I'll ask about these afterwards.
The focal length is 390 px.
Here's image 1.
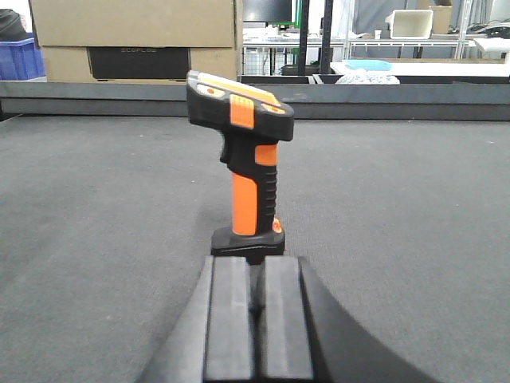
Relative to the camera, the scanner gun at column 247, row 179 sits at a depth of thirty-seven centimetres.
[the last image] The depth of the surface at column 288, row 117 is thirty-five centimetres.
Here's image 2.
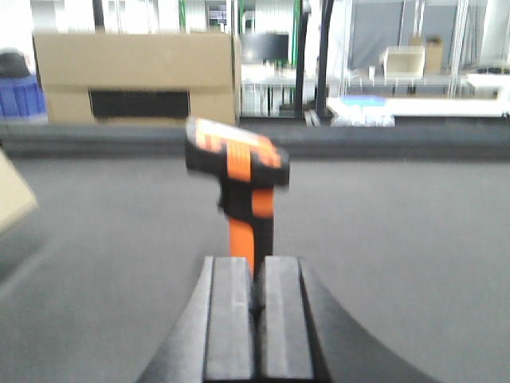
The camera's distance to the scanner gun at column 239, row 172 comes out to thirty-four centimetres.
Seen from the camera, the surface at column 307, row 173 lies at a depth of eighty-four centimetres.
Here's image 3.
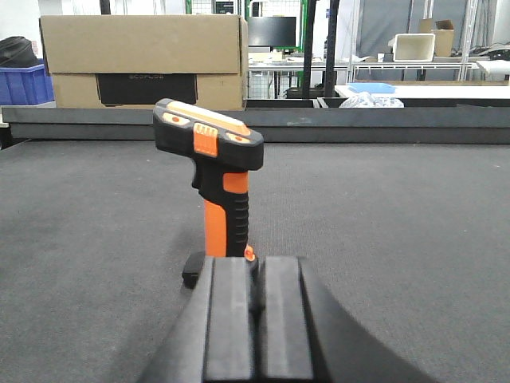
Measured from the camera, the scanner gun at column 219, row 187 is thirty-six centimetres away.
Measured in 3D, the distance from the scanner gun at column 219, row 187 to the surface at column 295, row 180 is thirty-eight centimetres.
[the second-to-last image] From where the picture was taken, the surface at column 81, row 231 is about fifty-eight centimetres away.
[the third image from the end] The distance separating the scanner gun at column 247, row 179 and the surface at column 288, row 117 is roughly seven centimetres.
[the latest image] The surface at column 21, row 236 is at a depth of fifty-two centimetres.
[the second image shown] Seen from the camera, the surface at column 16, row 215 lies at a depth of forty-six centimetres.
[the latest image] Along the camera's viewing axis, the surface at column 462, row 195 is sixty-five centimetres out.
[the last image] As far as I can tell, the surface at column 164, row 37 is ninety-two centimetres from the camera.
